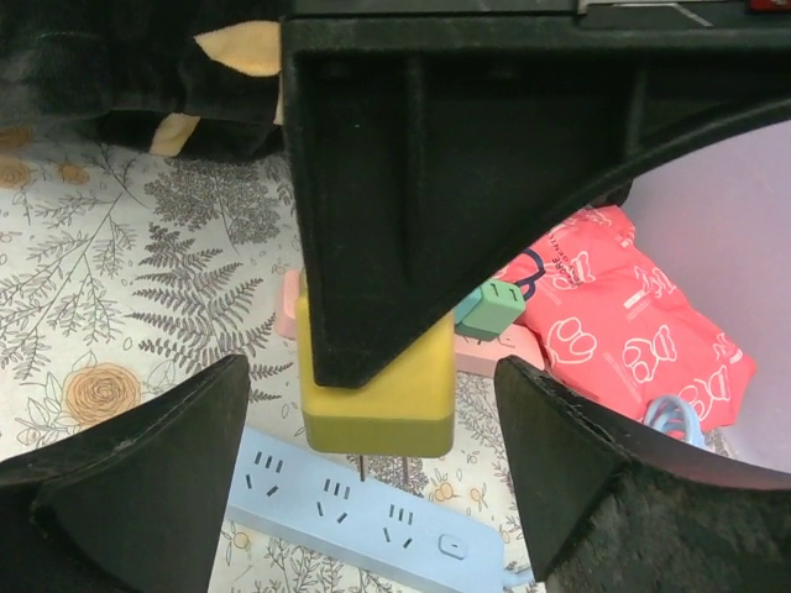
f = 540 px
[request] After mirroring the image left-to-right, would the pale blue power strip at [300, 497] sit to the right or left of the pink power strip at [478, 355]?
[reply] Right.
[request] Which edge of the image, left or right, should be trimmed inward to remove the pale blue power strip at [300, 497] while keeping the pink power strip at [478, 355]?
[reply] Left.
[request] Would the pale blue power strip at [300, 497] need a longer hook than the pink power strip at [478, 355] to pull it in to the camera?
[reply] No.
